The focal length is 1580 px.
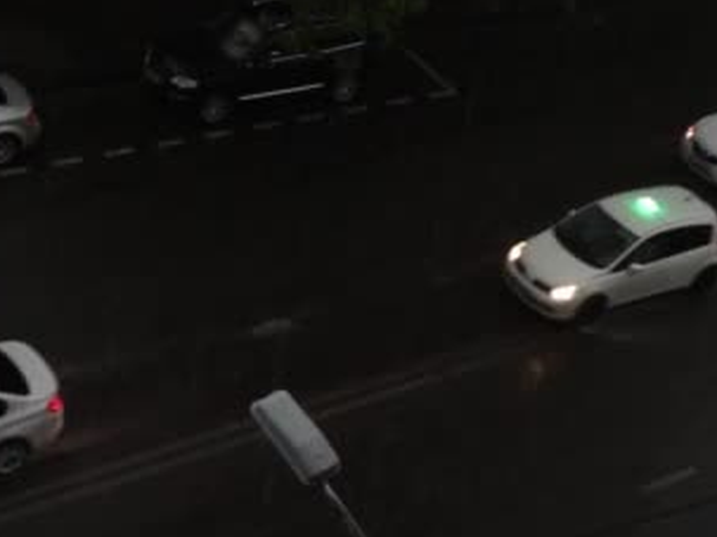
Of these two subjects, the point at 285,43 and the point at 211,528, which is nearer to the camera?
the point at 211,528

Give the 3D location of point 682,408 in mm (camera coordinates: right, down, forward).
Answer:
(4341, 1870, 21175)

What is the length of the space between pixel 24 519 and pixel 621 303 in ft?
30.3

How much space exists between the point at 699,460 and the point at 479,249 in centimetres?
518

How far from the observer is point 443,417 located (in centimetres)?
2056

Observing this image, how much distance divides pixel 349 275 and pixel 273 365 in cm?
251

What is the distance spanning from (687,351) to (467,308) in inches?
124

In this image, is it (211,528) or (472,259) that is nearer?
(211,528)

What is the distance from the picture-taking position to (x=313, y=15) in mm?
24753

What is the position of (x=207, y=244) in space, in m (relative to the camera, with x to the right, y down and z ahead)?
(-2.24, -0.35, 23.30)

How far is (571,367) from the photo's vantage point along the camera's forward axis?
855 inches

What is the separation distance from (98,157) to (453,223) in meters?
5.69

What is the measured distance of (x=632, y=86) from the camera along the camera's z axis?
2907 centimetres

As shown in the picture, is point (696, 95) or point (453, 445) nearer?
point (453, 445)

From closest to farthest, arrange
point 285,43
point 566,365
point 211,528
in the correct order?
point 211,528 < point 566,365 < point 285,43

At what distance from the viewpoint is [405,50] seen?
29.2 meters

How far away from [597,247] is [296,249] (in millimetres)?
4420

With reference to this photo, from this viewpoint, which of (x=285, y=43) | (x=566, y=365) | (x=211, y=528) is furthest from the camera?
(x=285, y=43)

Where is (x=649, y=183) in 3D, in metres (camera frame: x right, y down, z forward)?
(4.82, -1.41, 26.15)

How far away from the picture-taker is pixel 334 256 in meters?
23.4

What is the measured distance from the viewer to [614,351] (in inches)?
870

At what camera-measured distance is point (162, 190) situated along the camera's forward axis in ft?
80.0

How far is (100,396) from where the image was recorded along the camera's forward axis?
2008cm
